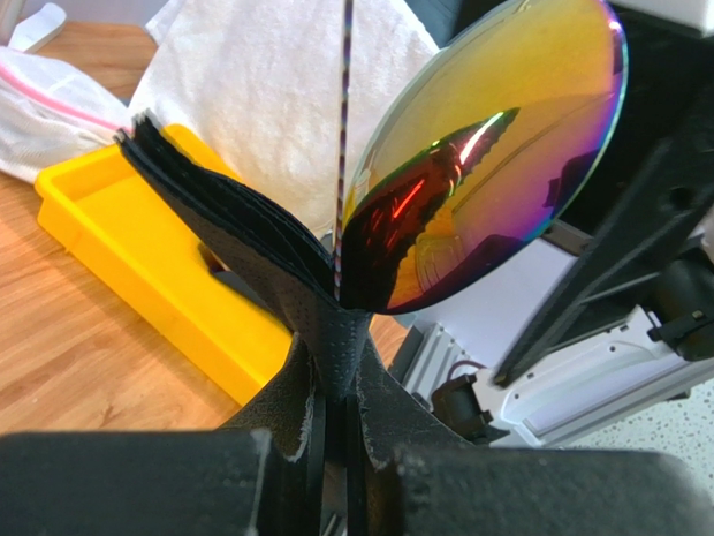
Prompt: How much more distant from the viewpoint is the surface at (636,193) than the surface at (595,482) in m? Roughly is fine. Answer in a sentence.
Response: Taking the surface at (595,482) as the reference, the surface at (636,193) is farther away by 0.13 metres.

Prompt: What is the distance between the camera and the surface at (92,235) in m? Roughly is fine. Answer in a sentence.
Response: The surface at (92,235) has a depth from the camera of 0.46 metres.

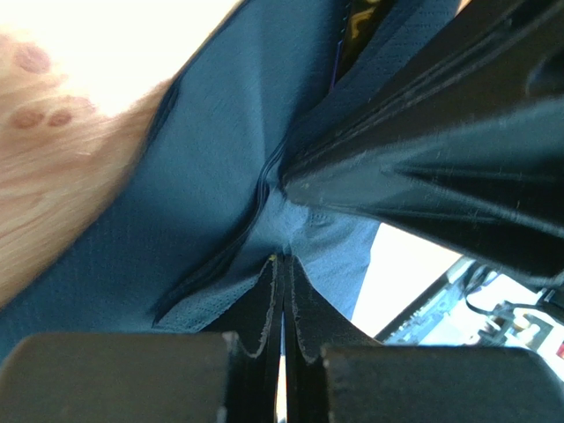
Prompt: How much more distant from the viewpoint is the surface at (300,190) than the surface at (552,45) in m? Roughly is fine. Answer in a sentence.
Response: Taking the surface at (552,45) as the reference, the surface at (300,190) is farther away by 0.06 metres.

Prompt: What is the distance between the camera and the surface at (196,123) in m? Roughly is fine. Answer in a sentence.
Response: The surface at (196,123) has a depth from the camera of 0.09 metres.

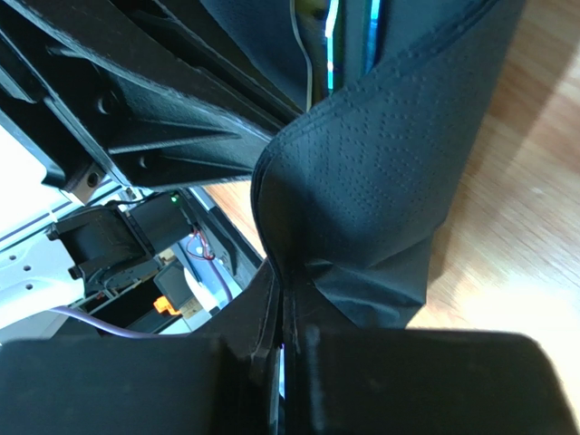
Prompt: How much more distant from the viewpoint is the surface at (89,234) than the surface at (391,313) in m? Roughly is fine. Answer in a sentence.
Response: Taking the surface at (391,313) as the reference, the surface at (89,234) is farther away by 0.23 metres.

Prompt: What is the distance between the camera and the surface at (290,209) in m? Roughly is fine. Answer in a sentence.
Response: The surface at (290,209) has a depth from the camera of 0.12 metres.

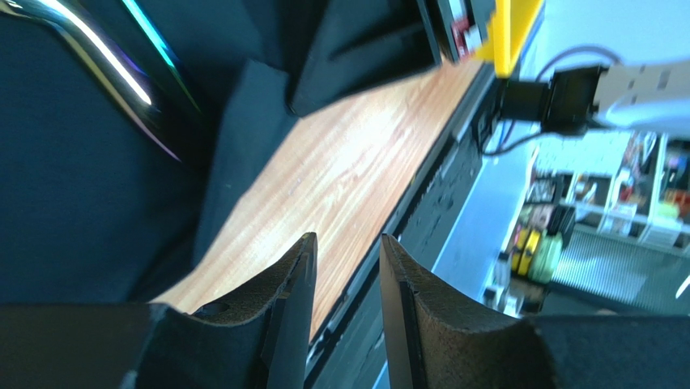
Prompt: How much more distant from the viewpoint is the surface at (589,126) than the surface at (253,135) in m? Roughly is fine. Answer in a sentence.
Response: Taking the surface at (253,135) as the reference, the surface at (589,126) is farther away by 0.25 metres.

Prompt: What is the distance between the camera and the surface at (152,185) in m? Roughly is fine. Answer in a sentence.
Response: The surface at (152,185) has a depth from the camera of 0.15 metres.

